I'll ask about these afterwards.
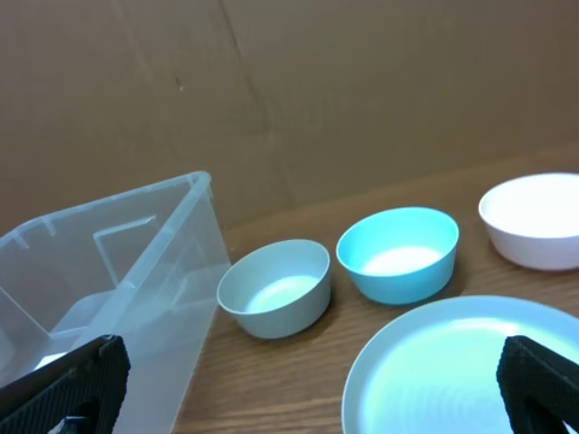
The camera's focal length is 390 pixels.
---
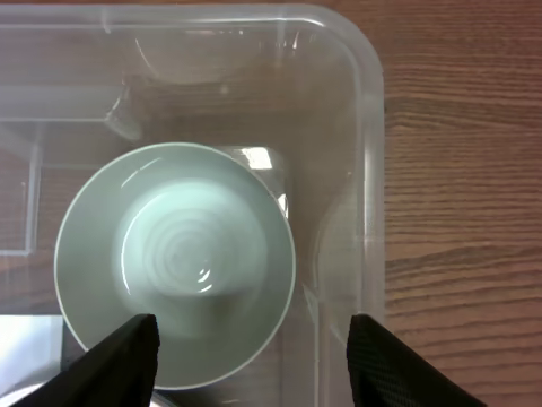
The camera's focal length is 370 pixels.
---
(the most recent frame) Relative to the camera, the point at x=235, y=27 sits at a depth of five inches.
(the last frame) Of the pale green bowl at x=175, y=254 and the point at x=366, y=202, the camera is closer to the point at x=366, y=202.
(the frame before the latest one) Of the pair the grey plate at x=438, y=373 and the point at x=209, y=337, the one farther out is the point at x=209, y=337.
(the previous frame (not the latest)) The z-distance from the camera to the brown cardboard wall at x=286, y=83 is twenty-two inches.
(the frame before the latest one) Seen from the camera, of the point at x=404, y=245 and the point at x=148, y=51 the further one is the point at x=148, y=51.
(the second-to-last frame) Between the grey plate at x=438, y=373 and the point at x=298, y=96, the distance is sixteen inches.
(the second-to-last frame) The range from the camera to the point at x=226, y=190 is twenty-five inches.
